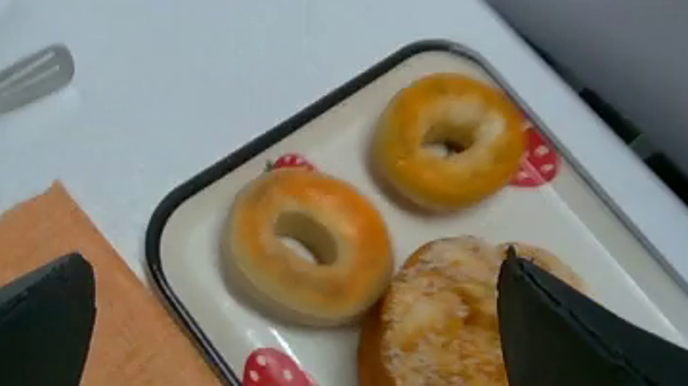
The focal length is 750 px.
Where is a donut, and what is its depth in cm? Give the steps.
Pixel: (448, 140)
Endpoints: (379, 120), (516, 166)
Size in the image = sqrt((516 - 379)**2 + (166 - 120)**2) = 145 px
True size ~ 7.9 cm
Depth = focal length * true size / size in the image = 750 * 7.9 / 145 = 40.9 cm
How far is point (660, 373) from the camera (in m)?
0.088
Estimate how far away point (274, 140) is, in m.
0.409
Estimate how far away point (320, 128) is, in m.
0.417
